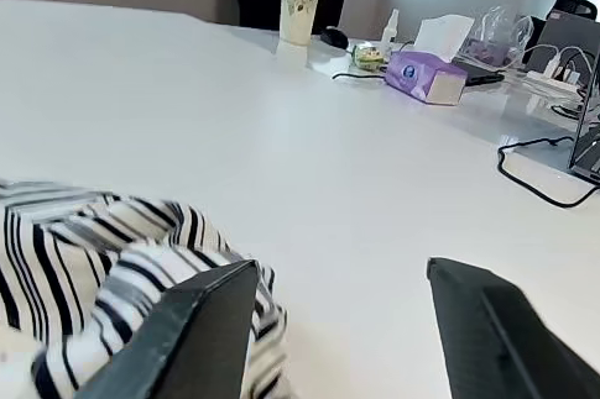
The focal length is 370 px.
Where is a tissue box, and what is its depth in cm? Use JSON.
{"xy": [422, 75], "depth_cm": 67.0}
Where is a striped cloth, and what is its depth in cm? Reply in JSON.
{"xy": [68, 266], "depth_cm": 17.7}
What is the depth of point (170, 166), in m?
0.314
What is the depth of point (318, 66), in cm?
76.0
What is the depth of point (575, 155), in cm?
52.5
